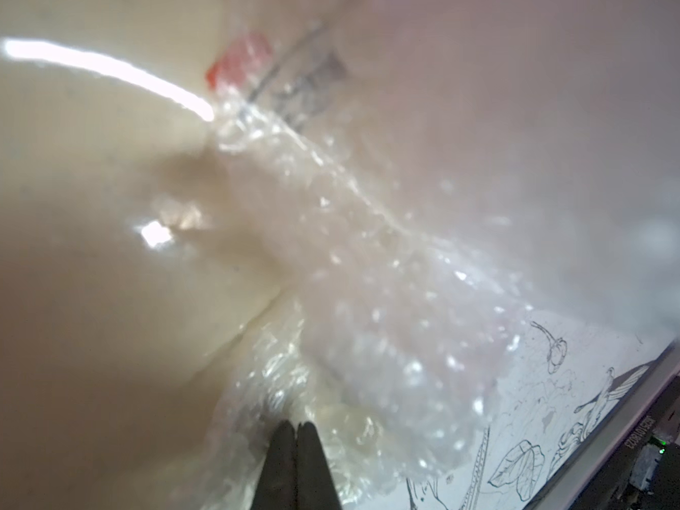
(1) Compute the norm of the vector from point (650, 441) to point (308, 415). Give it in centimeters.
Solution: 34.9 centimeters
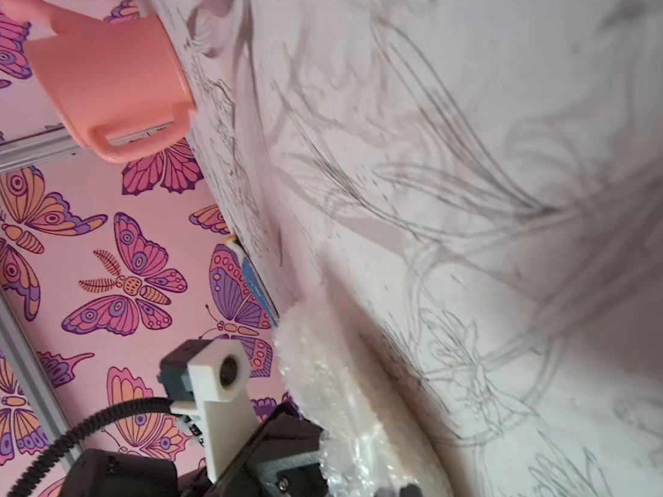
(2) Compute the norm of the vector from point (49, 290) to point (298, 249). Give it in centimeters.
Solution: 69.3 centimeters
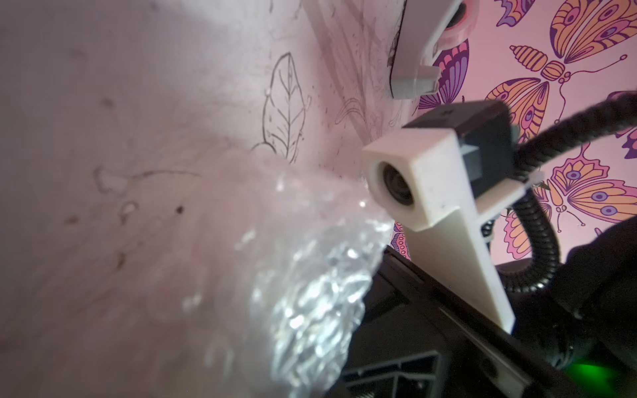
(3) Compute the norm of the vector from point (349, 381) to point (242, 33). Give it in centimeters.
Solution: 11.5 centimeters
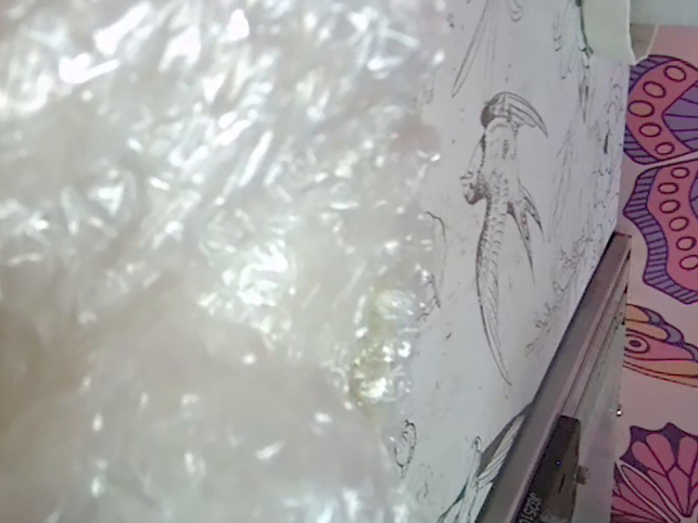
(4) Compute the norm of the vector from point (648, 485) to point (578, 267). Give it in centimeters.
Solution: 33.6 centimeters
